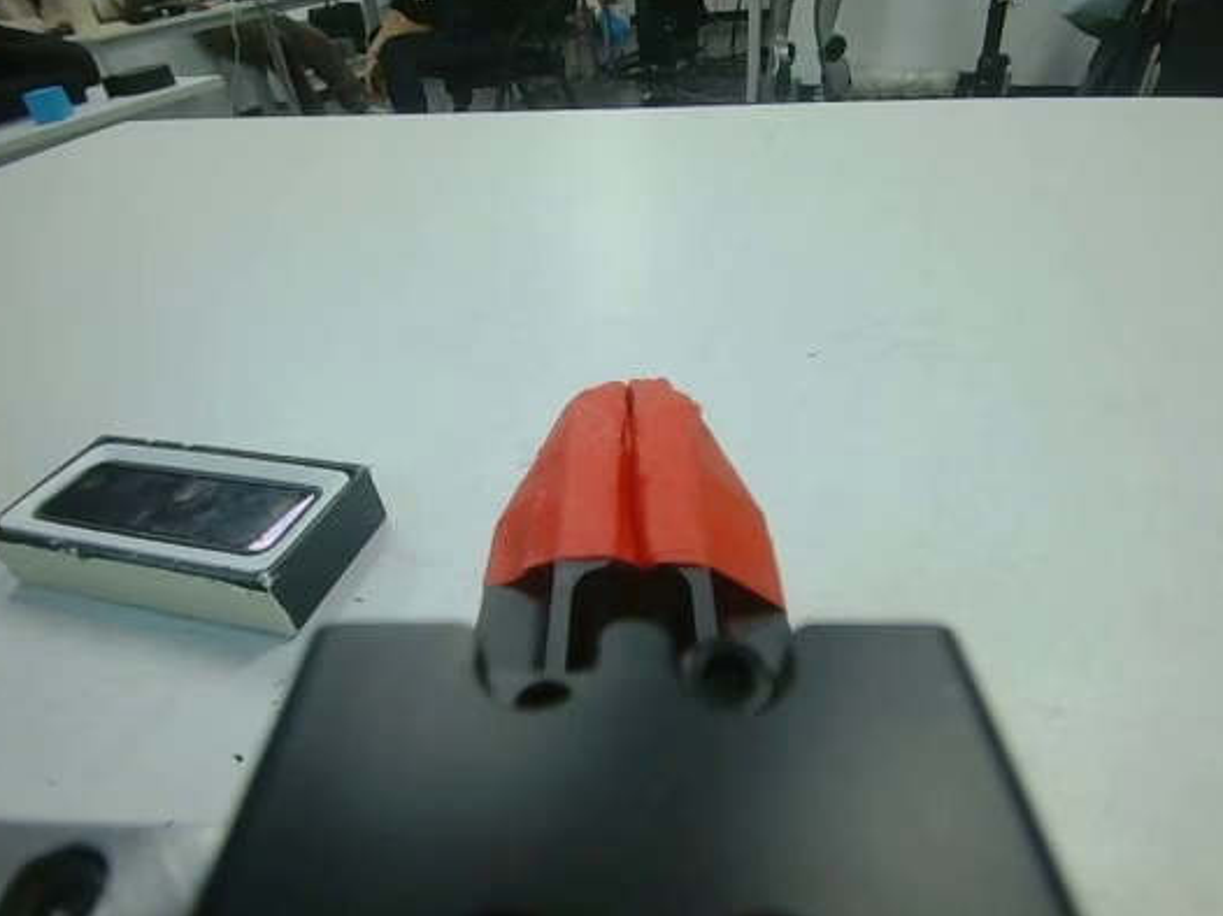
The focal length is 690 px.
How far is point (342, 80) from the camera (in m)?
2.775
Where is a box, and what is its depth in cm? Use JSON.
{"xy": [268, 582], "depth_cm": 17.3}
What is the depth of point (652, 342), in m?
0.289
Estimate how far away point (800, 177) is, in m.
0.435
